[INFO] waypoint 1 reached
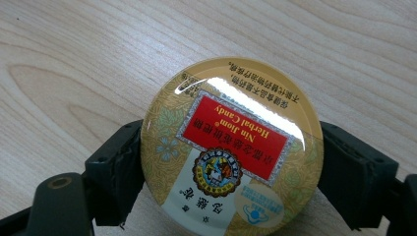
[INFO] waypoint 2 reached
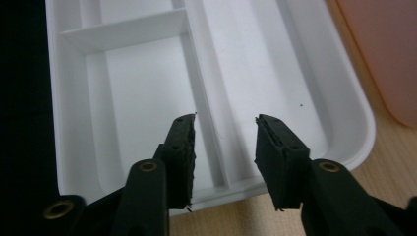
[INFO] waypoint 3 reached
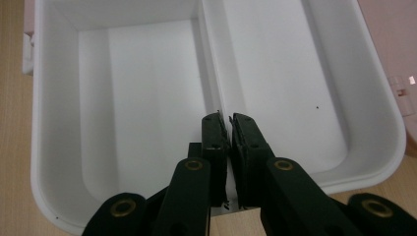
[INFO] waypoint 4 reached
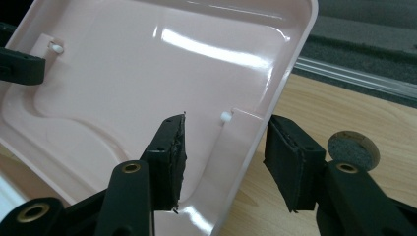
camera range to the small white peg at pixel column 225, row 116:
124 millimetres
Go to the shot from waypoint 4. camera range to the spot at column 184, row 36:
166 millimetres
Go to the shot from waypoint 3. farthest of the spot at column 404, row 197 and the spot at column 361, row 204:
the spot at column 404, row 197
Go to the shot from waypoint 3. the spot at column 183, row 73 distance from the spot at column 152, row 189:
106 millimetres
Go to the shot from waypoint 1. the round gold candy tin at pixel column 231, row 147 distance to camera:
69 millimetres
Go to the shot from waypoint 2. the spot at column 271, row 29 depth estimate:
154 millimetres
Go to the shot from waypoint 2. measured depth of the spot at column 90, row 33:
142 millimetres
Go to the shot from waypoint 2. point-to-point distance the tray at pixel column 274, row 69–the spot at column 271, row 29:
32 millimetres
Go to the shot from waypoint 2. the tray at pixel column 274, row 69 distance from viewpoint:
146 millimetres
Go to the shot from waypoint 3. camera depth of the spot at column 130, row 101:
190 millimetres
